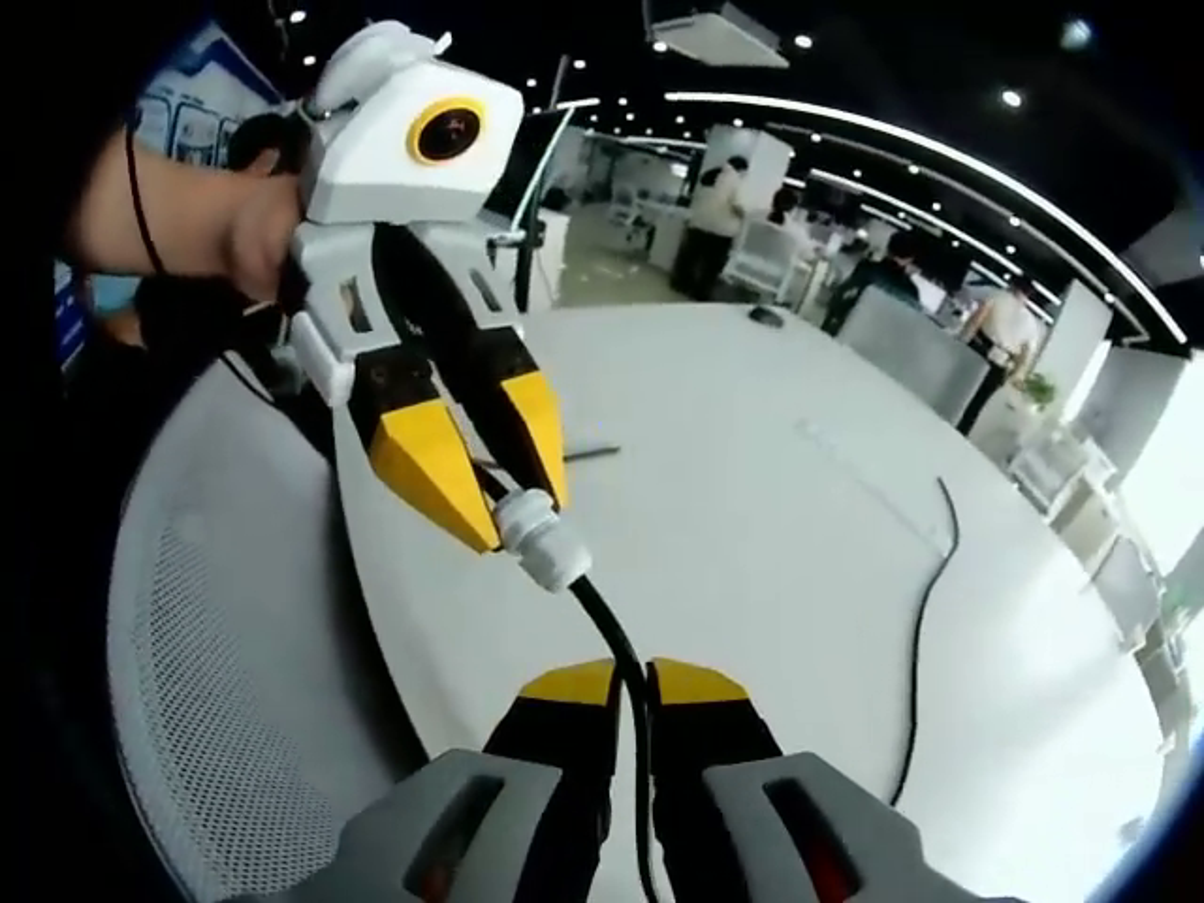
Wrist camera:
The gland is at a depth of 111 millimeters.
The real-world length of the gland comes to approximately 32 millimeters.
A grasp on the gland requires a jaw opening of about 18 millimeters.
